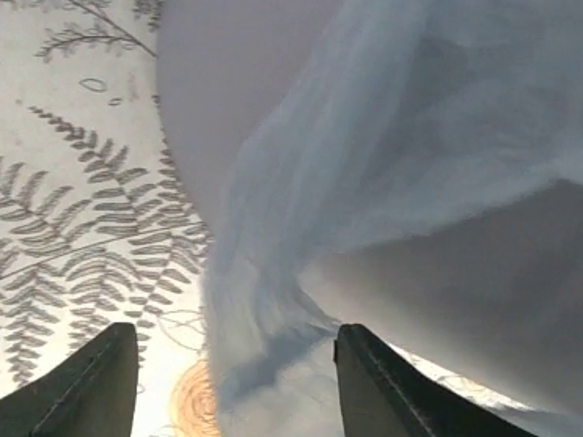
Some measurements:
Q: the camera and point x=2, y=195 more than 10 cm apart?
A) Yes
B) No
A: A
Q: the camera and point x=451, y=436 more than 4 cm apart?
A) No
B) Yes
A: B
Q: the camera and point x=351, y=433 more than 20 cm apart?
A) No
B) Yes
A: A
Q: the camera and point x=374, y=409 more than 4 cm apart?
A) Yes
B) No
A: A
